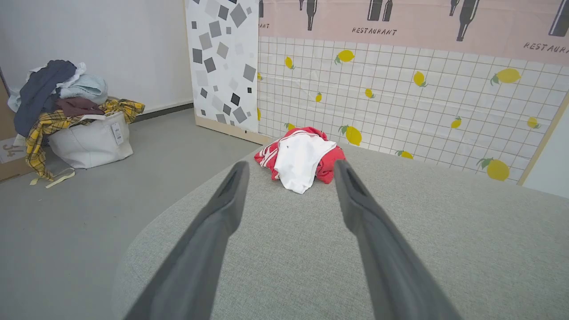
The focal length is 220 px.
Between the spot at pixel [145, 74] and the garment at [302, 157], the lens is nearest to the garment at [302, 157].
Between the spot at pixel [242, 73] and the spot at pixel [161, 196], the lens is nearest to the spot at pixel [161, 196].
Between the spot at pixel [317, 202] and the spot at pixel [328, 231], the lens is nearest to the spot at pixel [328, 231].
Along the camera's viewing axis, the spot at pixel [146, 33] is 1.477 m out.
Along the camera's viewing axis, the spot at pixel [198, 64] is 1.379 m out.
